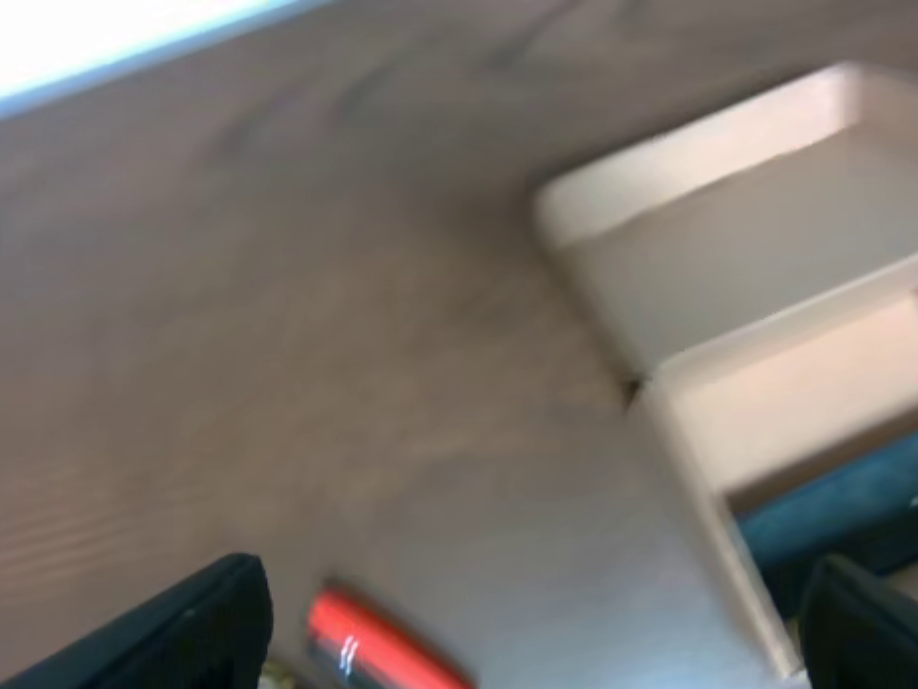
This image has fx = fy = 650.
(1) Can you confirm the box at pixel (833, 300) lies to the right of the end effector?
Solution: Yes
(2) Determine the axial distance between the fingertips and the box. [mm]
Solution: 213 millimetres
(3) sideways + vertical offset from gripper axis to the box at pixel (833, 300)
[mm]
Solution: Right 142 millimetres and down 36 millimetres
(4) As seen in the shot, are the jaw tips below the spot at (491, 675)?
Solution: No
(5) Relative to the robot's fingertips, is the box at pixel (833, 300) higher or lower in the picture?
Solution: Higher
